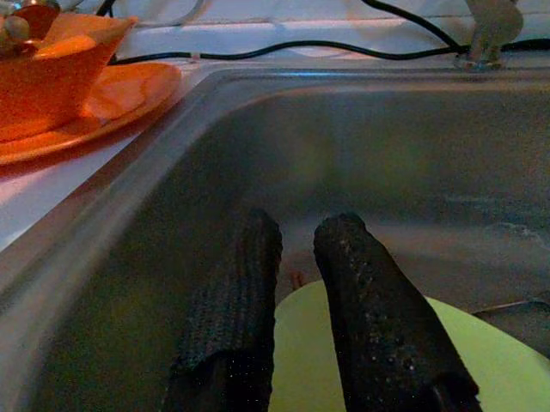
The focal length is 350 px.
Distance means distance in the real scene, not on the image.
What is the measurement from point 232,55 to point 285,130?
0.14 meters

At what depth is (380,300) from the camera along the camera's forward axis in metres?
0.06

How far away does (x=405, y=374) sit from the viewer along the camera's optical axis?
0.05 metres

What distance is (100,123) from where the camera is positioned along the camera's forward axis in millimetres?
239

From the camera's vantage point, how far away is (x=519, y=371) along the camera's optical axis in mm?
251

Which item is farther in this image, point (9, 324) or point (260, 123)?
point (260, 123)

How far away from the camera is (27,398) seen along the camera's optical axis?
0.09 m

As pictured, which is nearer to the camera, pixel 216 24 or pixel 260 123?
pixel 260 123

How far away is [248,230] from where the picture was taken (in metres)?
0.09

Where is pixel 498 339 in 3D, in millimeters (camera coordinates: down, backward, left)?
(112, -272, -180)

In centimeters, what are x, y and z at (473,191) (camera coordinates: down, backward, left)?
(-0.9, -35.5, -20.8)

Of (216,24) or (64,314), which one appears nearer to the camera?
(64,314)

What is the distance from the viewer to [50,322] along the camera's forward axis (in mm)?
110

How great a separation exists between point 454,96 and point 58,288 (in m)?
0.33

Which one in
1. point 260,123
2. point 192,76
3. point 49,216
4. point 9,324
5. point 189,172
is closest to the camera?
point 9,324

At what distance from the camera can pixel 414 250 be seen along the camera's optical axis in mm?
370

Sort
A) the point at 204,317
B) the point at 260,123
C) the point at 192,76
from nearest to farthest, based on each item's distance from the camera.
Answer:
the point at 204,317, the point at 260,123, the point at 192,76

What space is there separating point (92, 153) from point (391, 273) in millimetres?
205

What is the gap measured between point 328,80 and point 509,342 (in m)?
0.27

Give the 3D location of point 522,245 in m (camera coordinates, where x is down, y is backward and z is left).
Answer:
(0.048, -0.360, -0.263)

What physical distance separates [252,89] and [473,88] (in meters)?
0.20

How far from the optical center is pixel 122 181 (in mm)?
183
